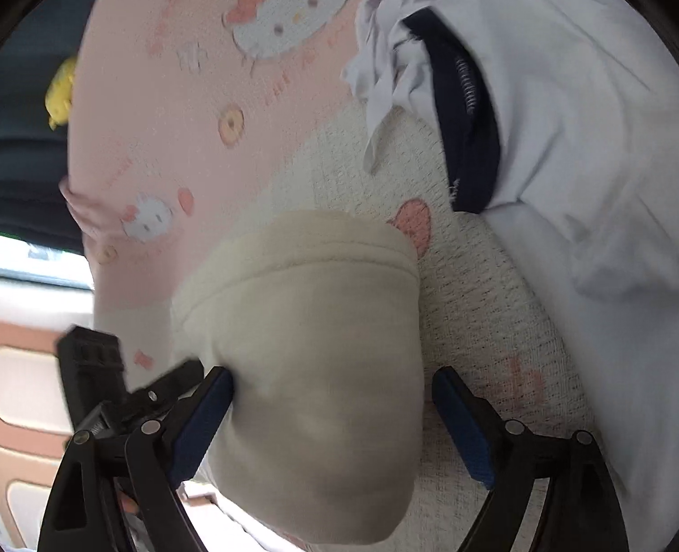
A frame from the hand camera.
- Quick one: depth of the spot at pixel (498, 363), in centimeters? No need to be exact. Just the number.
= 10
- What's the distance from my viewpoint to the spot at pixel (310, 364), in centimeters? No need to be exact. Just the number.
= 9
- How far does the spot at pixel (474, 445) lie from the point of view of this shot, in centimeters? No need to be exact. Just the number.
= 7
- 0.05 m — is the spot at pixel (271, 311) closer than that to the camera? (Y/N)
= N.
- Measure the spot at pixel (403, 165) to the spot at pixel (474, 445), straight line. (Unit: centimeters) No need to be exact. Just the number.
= 15
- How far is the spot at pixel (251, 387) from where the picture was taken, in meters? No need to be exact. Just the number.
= 0.10
